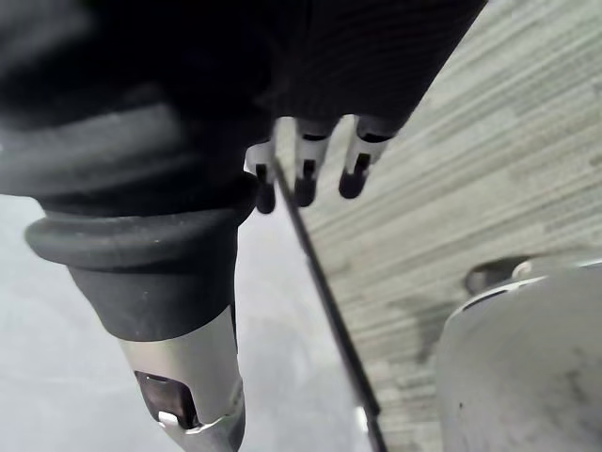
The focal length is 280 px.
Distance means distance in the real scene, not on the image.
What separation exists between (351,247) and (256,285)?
270 millimetres

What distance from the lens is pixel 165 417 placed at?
76 mm

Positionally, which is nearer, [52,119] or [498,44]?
[52,119]

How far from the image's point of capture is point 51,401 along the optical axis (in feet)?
0.710

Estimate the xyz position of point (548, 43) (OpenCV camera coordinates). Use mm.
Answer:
(443, -331, 474)

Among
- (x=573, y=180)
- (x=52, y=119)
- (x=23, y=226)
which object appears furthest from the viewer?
(x=573, y=180)

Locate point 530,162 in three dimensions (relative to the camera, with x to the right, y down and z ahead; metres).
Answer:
(0.408, -0.127, 0.481)

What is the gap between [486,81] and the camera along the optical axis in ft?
1.717

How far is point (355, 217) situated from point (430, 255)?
0.178 metres

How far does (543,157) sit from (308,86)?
594mm

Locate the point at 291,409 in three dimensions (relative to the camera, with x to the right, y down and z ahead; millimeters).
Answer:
(0, 253, 419)

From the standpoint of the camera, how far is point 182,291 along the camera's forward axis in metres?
0.059

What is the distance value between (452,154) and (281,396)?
1.725 feet

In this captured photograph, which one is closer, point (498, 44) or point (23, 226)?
point (23, 226)

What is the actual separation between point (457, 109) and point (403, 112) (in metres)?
0.580

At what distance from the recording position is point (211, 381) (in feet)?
0.246

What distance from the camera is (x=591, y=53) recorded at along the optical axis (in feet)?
1.452

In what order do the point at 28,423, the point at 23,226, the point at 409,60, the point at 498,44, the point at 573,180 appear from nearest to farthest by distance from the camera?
the point at 409,60, the point at 28,423, the point at 23,226, the point at 573,180, the point at 498,44

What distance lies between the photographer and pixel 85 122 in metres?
0.037

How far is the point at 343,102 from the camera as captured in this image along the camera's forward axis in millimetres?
73

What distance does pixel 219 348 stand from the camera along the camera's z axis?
0.073 m

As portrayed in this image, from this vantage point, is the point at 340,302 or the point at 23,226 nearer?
the point at 23,226

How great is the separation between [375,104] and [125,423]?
0.313 metres
